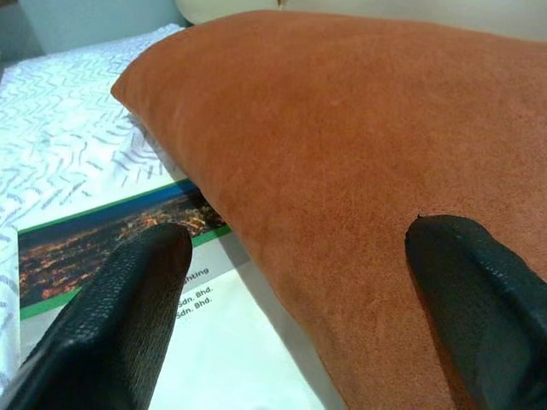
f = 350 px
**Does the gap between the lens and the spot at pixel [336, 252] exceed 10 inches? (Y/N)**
N

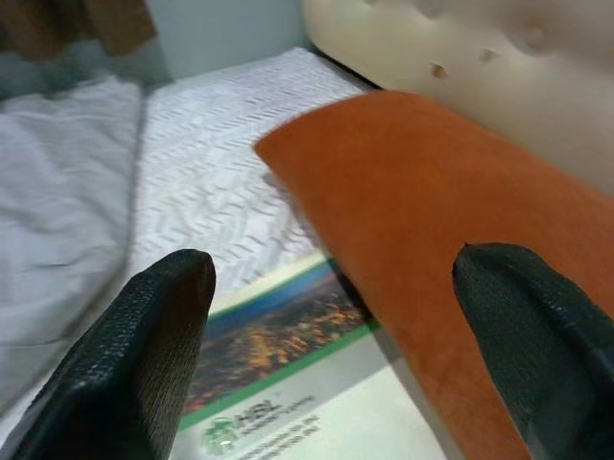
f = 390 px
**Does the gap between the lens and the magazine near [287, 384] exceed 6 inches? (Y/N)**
Y

